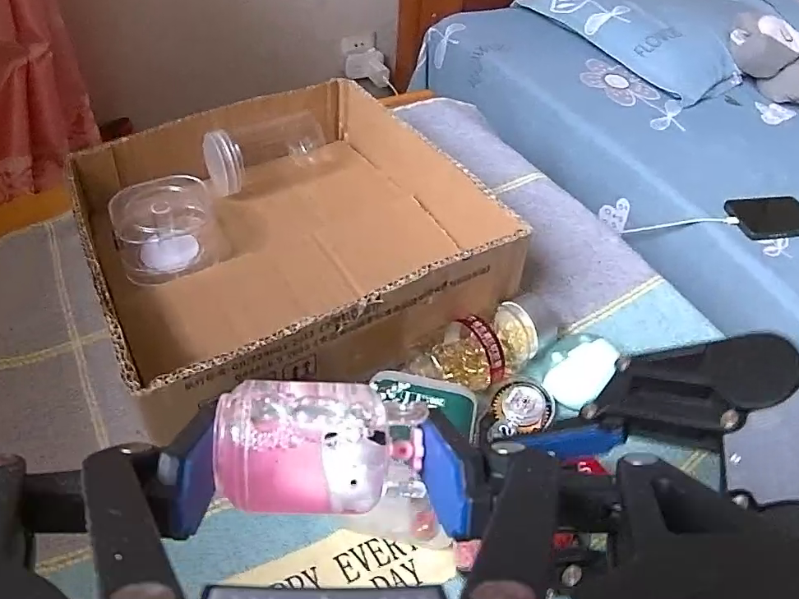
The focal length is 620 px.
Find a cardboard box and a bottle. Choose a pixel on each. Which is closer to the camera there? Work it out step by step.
Cardboard box: at (359, 251), depth ~ 43.7 cm
Bottle: at (478, 351), depth ~ 34.3 cm
Compare the depths: 34.3 < 43.7
Closer: bottle
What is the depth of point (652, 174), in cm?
74.6
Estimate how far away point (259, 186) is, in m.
0.504
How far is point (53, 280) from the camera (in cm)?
43.9
